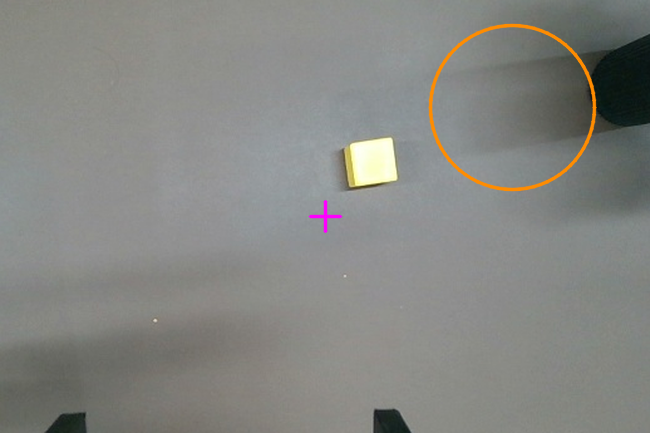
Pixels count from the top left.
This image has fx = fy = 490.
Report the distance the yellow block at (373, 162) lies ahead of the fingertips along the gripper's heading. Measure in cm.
40.2

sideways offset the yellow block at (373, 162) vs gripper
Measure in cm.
right by 14.0

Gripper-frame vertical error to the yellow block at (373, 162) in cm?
up by 10.5

